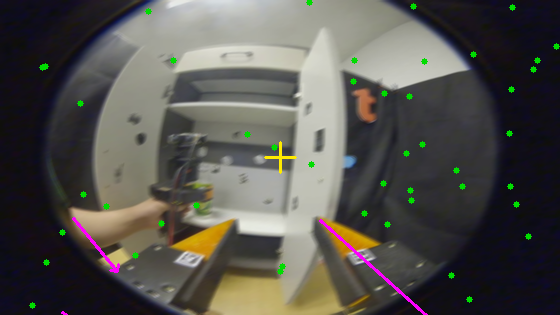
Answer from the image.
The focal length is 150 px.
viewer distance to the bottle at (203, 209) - 47.2 cm
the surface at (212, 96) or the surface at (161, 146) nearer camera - the surface at (161, 146)
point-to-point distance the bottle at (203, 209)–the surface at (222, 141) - 37.2 cm
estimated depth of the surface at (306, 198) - 27.9 cm
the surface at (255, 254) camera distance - 59.8 cm
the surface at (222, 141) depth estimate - 68.3 cm
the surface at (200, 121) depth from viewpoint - 65.6 cm
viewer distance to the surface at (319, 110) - 25.1 cm
